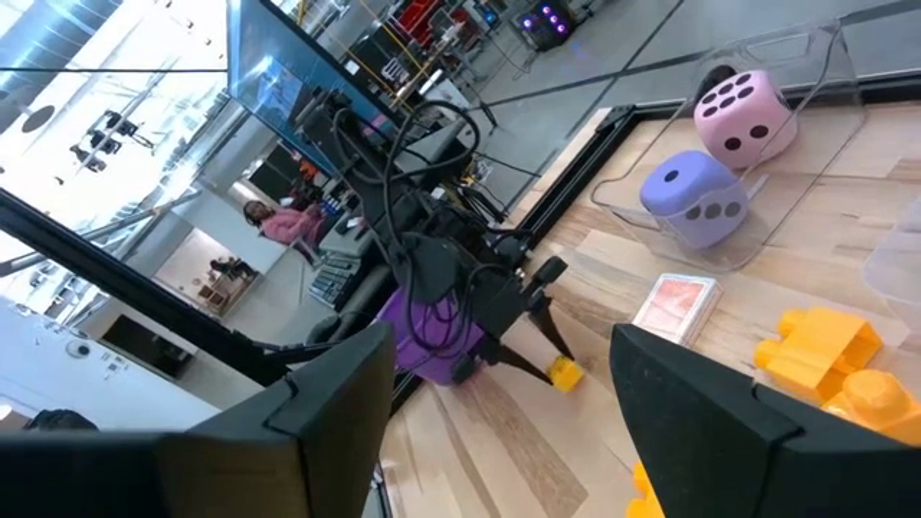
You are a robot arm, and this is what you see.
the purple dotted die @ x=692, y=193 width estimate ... 4.1 inches
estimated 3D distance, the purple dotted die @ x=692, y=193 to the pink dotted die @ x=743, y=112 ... 4.6 inches
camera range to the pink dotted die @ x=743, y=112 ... 19.9 inches
